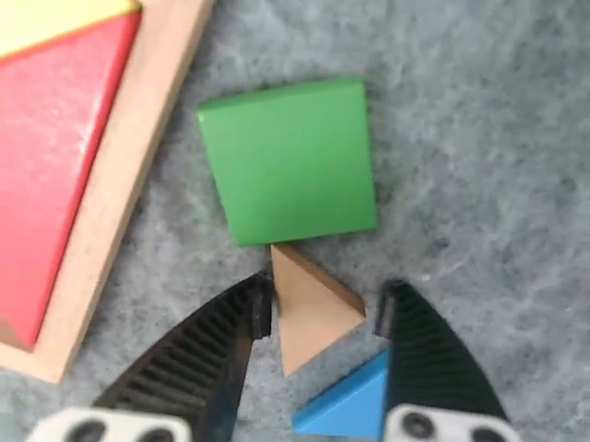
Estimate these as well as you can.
Operator: Could you estimate how far the grey bench located at (x=498, y=138) is from the camera in millimetres?
Robot: 97
Operator: How far does the surface at (x=294, y=147) lie from the point of view of this shot in millimetres?
Robot: 95
Operator: Along the viewing direction, how far away is the surface at (x=78, y=58) in millimetres?
Robot: 83
Operator: Along the viewing direction, how far away is the surface at (x=311, y=51) in millimetres?
Robot: 90
Operator: how far away is the surface at (x=494, y=118) from the camera in this shot
(in millimetres)
Robot: 95
Operator: closest to cam between the surface at (x=287, y=365) and the surface at (x=189, y=171)?
Robot: surface at (x=189, y=171)
